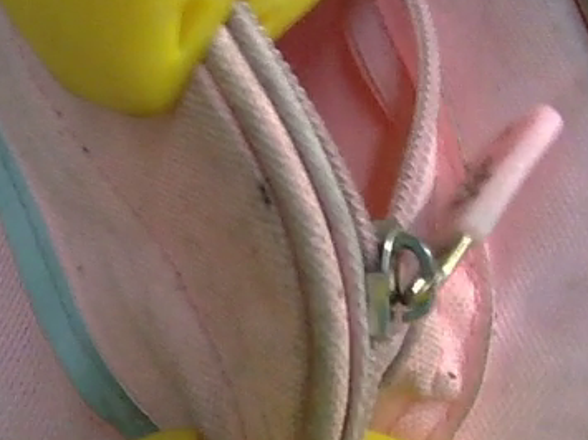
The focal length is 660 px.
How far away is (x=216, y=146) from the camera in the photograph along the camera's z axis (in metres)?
0.076

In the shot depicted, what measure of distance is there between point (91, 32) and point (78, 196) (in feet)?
0.097

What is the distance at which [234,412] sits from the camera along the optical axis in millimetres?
81

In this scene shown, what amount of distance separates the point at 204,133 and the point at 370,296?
0.027m

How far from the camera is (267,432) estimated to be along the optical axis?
0.255ft

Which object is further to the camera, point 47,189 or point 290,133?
point 47,189

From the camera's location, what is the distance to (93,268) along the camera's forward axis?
0.309 ft

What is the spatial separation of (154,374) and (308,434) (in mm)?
28

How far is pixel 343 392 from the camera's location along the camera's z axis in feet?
0.240

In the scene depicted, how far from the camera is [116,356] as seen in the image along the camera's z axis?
0.096 m

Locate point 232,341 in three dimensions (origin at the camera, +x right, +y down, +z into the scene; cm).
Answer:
(-0.8, 1.5, 8.0)

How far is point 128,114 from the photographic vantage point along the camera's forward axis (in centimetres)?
8.1

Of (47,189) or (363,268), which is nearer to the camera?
(363,268)

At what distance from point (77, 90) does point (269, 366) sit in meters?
0.041

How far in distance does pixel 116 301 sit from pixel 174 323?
0.012m

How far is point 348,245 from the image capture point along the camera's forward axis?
2.90 inches

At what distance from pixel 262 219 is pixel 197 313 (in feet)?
0.058

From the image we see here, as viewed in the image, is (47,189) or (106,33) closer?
(106,33)

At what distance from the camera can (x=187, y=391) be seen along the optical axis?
8.6cm

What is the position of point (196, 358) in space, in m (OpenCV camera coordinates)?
(-0.013, 0.018, 0.084)

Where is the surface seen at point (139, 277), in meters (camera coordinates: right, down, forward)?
(-0.021, 0.008, 0.089)
